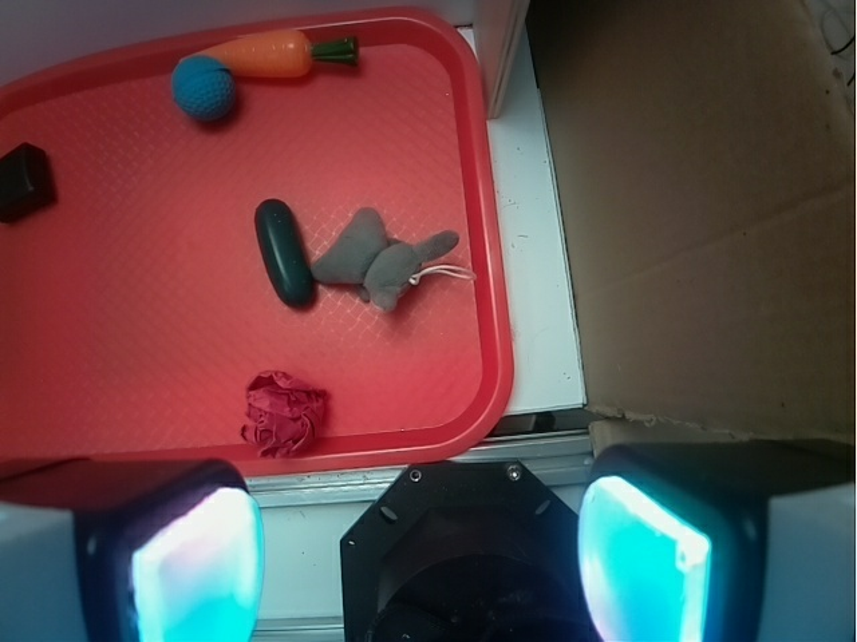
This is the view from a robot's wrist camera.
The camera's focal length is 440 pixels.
The estimated width of the crumpled red cloth is 4.6 cm.
The real width of the dark capsule is roughly 2.6 cm.
By my estimate, the red tray is 29.3 cm from the camera.
The real width of the blue ball is roughly 4.0 cm.
Lengthwise, the dark capsule comes in at around 7.2 cm.
